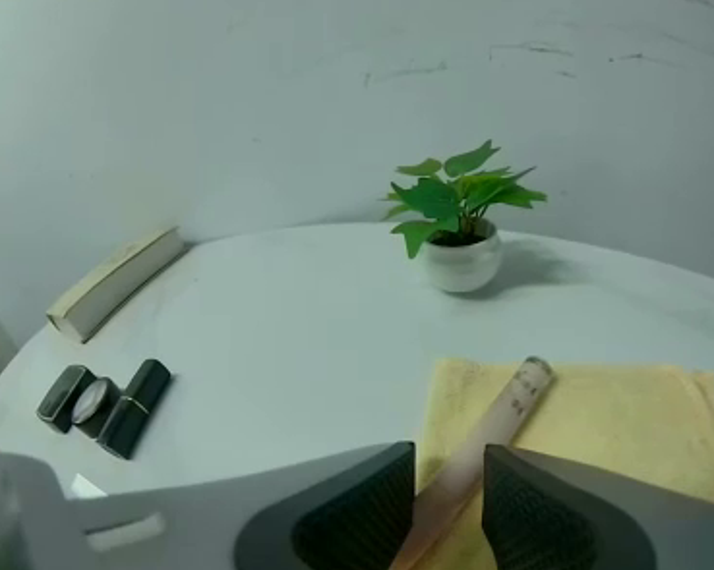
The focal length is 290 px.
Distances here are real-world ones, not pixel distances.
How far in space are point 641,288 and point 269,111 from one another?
0.437 meters

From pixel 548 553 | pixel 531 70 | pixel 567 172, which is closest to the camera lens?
pixel 548 553

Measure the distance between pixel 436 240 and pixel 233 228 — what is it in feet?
1.254

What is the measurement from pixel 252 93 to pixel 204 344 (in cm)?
29.9

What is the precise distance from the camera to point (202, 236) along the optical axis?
1.648 feet

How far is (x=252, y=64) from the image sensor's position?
32.3cm

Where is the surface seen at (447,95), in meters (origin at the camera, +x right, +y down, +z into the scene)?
(0.086, -0.208, 0.279)

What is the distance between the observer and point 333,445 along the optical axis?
14.1 cm

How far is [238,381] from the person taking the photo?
0.662 ft

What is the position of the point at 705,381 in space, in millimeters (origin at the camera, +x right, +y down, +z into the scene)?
(180, 51, 77)

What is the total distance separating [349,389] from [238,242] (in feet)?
1.162

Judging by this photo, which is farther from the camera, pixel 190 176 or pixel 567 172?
pixel 190 176

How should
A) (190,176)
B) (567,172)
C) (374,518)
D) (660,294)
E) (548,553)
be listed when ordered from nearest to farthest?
(548,553), (374,518), (660,294), (567,172), (190,176)

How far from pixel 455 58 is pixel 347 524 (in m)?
0.371

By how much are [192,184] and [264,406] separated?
1.337 feet

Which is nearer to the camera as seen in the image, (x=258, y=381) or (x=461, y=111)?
(x=258, y=381)

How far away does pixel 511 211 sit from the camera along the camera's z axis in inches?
12.70

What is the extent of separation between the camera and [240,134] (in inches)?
14.95

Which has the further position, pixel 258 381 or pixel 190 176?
pixel 190 176

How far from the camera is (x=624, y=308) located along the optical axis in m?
0.143

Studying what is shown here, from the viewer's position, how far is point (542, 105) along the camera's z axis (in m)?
0.247

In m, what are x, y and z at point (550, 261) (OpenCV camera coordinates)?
(0.159, -0.023, 0.207)

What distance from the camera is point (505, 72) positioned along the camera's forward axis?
24.4cm
